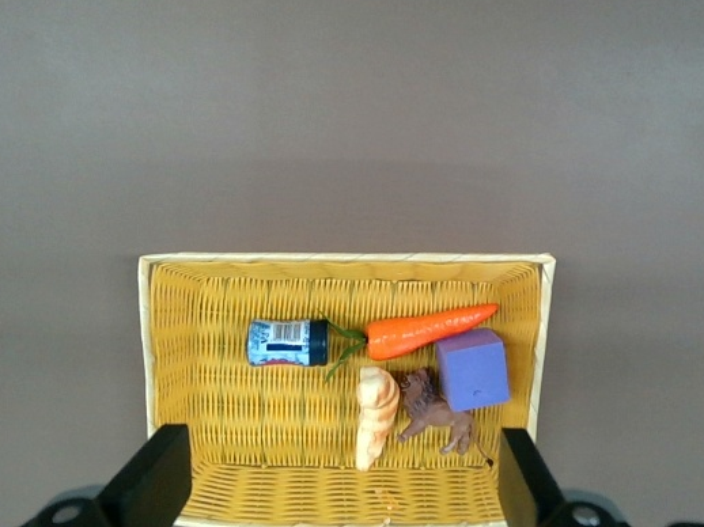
Are the camera and the spot at pixel (583, 25) separated by more than 29 centimetres? Answer yes or no.
=> Yes
Give the depth of the spot at pixel (427, 208) relative to the camera. Measure in cm. Spell it out.
=> Fifty-four centimetres
Who is nearer to the camera, the spot at pixel (272, 424) or the spot at pixel (453, 256)?
=> The spot at pixel (453, 256)
For the log: distance between the spot at pixel (427, 208) and the spot at pixel (453, 256), in cm? Spell it out.
=> Eight centimetres
depth from camera for the spot at pixel (617, 181)
Measure in cm. Spell it out.
=> Fifty-three centimetres
